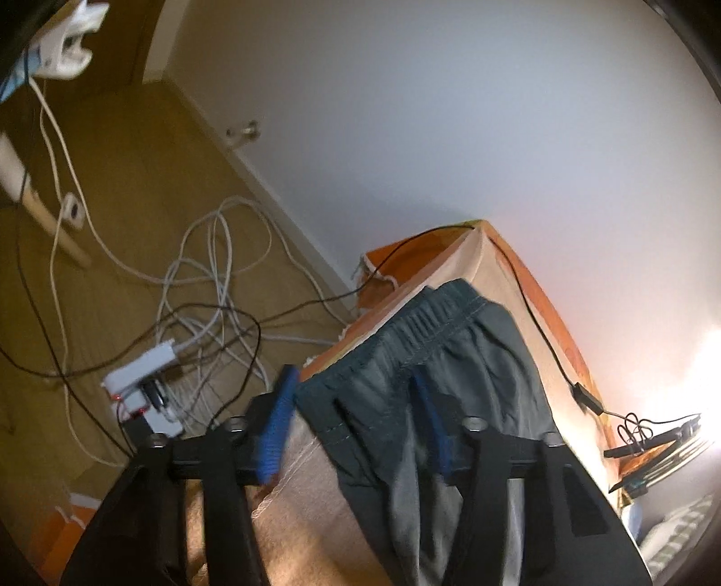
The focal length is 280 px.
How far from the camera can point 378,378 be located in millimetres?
117

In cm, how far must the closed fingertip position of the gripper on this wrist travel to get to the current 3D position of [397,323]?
3.2

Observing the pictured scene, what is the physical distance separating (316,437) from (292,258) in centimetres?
50.8

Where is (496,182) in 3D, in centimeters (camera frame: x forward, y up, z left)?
(31.7, 16.0, -18.9)

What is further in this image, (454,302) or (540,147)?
(540,147)

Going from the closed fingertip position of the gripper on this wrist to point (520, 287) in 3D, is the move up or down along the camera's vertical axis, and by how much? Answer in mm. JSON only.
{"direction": "up", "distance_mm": 50}

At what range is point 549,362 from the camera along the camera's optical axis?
0.237 metres

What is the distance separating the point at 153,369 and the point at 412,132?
0.483 m

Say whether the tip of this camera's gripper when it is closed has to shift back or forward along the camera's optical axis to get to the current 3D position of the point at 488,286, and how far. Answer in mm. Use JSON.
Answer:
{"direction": "forward", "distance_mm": 97}

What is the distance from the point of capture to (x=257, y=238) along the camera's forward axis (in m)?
0.552

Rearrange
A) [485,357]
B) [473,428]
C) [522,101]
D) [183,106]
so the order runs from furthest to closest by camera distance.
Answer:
[183,106]
[522,101]
[485,357]
[473,428]

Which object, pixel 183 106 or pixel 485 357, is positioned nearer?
pixel 485 357

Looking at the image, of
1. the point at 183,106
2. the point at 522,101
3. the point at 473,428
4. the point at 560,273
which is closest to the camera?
the point at 473,428

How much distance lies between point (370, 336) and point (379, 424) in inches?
1.70

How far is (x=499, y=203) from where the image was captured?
0.330 metres

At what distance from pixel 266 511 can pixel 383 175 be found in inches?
17.43

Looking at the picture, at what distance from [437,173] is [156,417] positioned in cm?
52.9

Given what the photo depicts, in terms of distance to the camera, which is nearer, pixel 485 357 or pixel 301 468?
pixel 301 468

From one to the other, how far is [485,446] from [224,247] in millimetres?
548

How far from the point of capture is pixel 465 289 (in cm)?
15.4

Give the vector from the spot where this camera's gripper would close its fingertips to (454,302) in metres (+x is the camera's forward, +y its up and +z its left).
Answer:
(0.017, 0.034, -0.055)

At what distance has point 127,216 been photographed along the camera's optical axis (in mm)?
405

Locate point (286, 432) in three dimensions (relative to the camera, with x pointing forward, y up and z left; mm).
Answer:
(88, -46, 24)

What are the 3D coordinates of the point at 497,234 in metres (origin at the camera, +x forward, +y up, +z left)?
(0.340, 0.091, -0.194)

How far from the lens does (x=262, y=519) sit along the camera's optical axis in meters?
0.072

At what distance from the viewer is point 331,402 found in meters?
0.110

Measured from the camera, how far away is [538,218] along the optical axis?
30.4 centimetres
